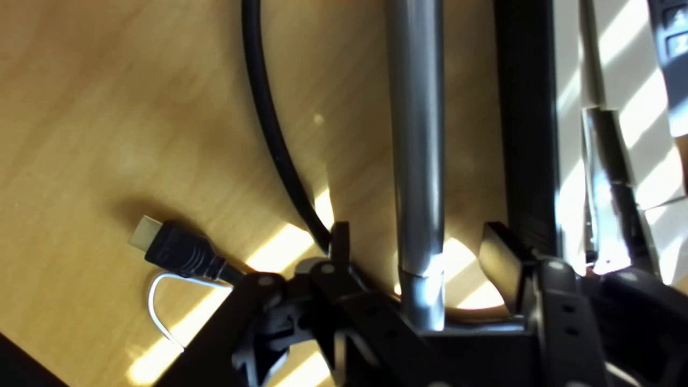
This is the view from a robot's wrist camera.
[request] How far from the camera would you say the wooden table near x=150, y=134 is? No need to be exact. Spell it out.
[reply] One hundred seventy-two millimetres
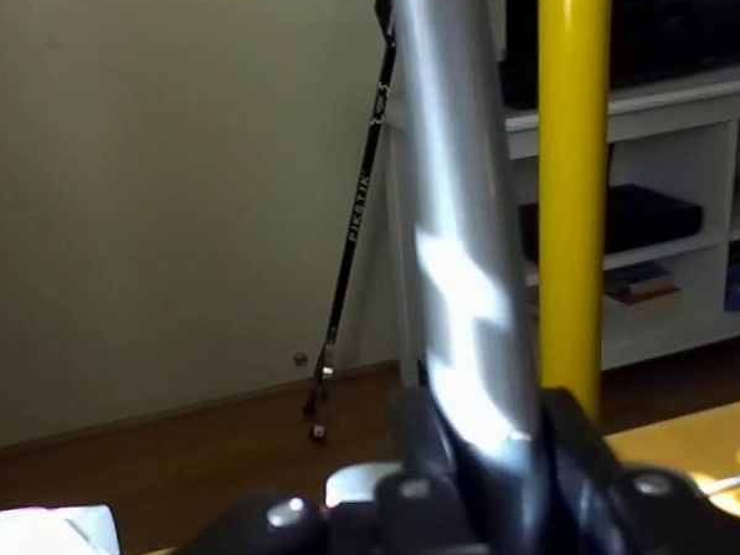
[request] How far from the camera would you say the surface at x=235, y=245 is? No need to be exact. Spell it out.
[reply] One thousand eight hundred ninety millimetres
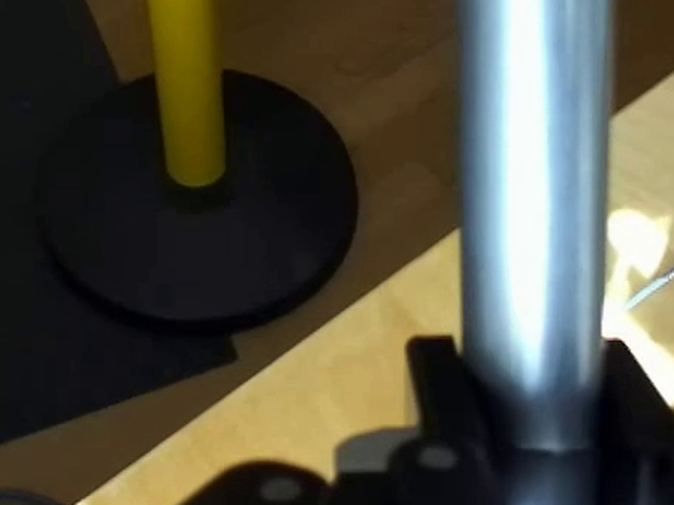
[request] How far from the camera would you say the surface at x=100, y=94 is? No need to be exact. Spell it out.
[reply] One thousand three hundred twenty-eight millimetres
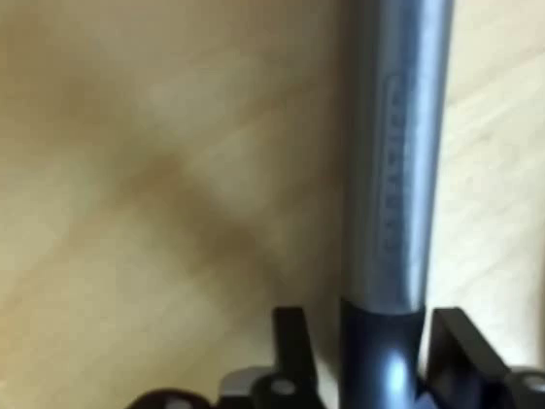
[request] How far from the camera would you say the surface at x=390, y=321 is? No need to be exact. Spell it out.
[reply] One hundred fifty-one millimetres
